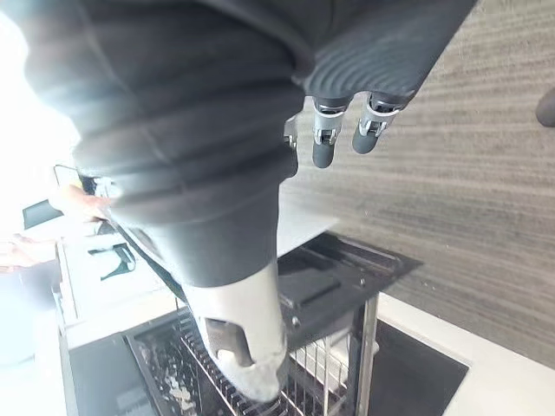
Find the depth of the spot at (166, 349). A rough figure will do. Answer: 22 inches
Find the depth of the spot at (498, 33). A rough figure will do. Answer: 17 inches
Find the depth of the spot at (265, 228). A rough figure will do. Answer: 3 inches
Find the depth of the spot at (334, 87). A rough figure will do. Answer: 4 inches
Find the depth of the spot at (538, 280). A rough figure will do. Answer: 18 inches
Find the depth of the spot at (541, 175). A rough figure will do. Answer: 17 inches
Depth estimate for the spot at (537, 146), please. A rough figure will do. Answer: 17 inches
